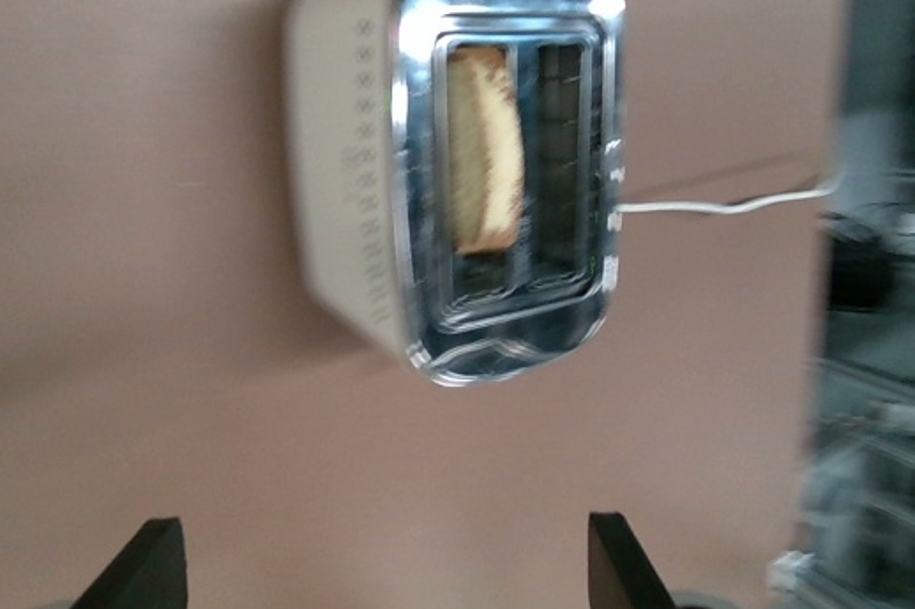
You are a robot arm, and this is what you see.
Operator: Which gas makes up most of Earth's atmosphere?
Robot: Nitrogen
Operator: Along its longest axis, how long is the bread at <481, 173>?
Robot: I make the bread at <481, 173> about 0.110 m.
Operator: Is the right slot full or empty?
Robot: Empty
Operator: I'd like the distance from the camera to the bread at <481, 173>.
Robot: The bread at <481, 173> sits about 0.365 m away.
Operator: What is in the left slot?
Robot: A slice of bread is in the left slot.
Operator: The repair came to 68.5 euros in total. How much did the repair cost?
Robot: 68.5 euros
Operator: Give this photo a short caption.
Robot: A cream and chrome toaster holding one slice of bread sits on a plain tabletop.
